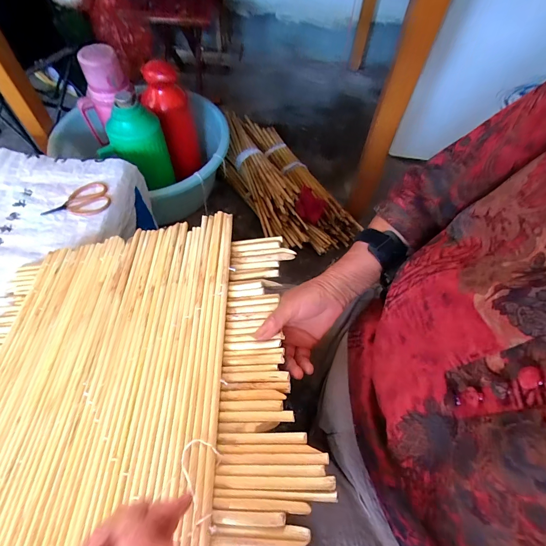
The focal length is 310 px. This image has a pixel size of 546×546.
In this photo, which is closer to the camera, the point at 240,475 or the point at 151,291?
the point at 240,475

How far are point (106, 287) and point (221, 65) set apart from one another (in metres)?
1.18

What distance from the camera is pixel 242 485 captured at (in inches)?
11.18

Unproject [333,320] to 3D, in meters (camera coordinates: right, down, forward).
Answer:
(0.074, 0.059, 0.388)

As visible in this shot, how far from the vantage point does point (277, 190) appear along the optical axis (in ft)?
2.79

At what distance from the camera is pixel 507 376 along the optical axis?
0.19 meters

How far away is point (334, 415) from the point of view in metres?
0.38

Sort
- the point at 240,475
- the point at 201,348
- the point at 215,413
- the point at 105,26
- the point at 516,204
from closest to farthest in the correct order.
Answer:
the point at 516,204 < the point at 240,475 < the point at 215,413 < the point at 201,348 < the point at 105,26

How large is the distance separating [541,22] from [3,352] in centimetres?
119.3

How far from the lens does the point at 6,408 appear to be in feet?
1.21

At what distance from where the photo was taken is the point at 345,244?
0.90 m

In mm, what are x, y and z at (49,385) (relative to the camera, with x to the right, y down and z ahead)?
(-266, 134, 374)

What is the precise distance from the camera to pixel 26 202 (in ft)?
1.93

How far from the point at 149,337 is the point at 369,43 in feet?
3.78

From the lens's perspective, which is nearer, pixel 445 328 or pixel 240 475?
pixel 445 328

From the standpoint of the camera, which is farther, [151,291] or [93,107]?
[93,107]

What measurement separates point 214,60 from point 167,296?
3.971 ft

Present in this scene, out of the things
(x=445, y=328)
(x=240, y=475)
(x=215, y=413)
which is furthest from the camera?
(x=215, y=413)

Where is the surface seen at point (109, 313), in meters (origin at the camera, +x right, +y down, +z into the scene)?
(-0.215, 0.053, 0.414)

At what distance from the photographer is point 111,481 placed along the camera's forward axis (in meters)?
0.30

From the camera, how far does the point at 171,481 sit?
0.28 m

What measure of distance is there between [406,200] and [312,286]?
14.7cm

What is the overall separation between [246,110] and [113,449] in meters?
1.31
